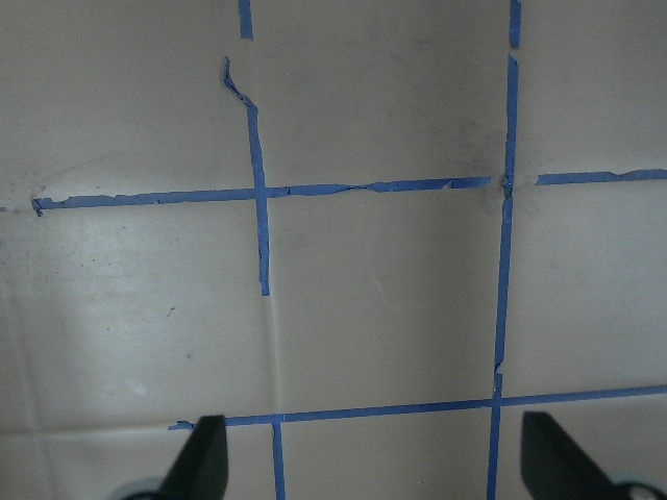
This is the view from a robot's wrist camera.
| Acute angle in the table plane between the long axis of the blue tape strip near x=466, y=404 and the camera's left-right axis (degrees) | 2 |
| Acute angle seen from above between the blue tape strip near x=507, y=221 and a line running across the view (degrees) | 88 |
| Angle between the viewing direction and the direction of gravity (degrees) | 15 |
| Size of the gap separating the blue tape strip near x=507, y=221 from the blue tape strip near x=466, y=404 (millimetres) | 37 |
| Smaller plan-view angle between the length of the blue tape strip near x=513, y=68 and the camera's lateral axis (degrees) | 87 |
